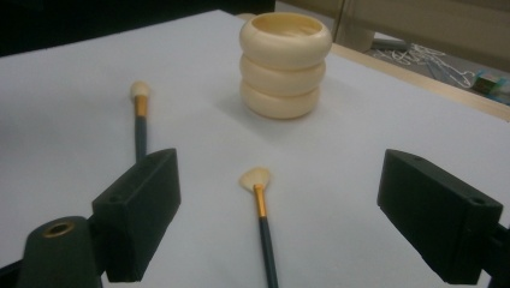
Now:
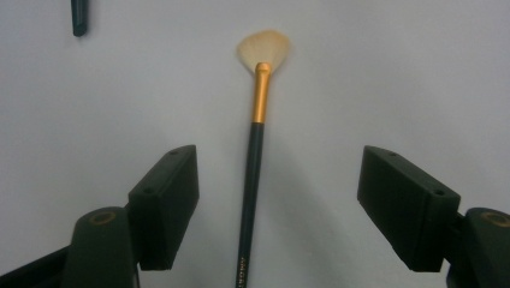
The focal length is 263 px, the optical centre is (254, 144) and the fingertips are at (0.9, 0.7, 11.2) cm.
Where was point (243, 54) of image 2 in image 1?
[243, 182]
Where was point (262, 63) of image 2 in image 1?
[256, 184]
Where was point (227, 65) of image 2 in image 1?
[234, 190]
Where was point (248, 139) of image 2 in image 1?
[258, 231]
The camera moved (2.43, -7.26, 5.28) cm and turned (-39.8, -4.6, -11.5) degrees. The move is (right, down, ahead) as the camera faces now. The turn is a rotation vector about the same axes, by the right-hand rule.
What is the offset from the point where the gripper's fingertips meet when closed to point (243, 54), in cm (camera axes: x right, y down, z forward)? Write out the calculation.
In image 1: (243, 182)
Lens distortion: small
Without the rotation = (243, 182) rotated by (39.8, 4.6, 11.5) degrees = (277, -18)
Parallax in y = -18 − 54 = -72 px
Pixels from centre = -18 − 144 = -162 px
Depth = (focal length × move down − pixels from centre × move ahead) ÷ parallax = (263 × (-7.26) − (-162) × 5.28) ÷ (-72) = (-1909.38 − (-855.36)) ÷ (-72) = -1054.02 ÷ (-72) = 14.6 cm
Right of the camera = (x − centre x) × depth ÷ focal length = (243 − 254) × 14.6 ÷ 263 = -0.6 cm
Down from the camera = (y − centre y) × depth ÷ focal length = (54 − 144) × 14.6 ÷ 263 = -5.0 cm
Offset = (right, down, depth) − fingertips = (-0.6, -5.0, 14.6) − (0.9, 0.7, 11.2) = (-1.5, -5.7, 3.4) cm
Between the fingers? no
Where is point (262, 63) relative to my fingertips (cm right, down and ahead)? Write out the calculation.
In image 1: (256, 184)
Lens distortion: small
Without the rotation = (256, 184) rotated by (39.8, 4.6, 11.5) degrees = (292, -12)
Parallax in y = -12 − 63 = -75 px
Pixels from centre = -12 − 144 = -156 px
Depth = (focal length × move down − pixels from centre × move ahead) ÷ parallax = (263 × (-7.26) − (-156) × 5.28) ÷ (-75) = (-1909.38 − (-823.68)) ÷ (-75) = -1085.7 ÷ (-75) = 14.5 cm
Right of the camera = (x − centre x) × depth ÷ focal length = (262 − 254) × 14.5 ÷ 263 = 0.4 cm
Down from the camera = (y − centre y) × depth ÷ focal length = (63 − 144) × 14.5 ÷ 263 = -4.5 cm
Offset = (right, down, depth) − fingertips = (0.4, -4.5, 14.5) − (0.9, 0.7, 11.2) = (-0.5, -5.2, 3.3) cm
Between the fingers? no
